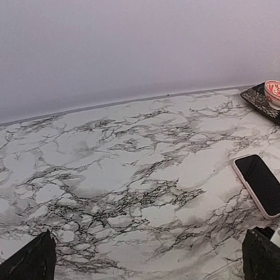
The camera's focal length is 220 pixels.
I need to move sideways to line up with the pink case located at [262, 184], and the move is 8.9 inches right.
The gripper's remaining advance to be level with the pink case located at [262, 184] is 9.9 inches.
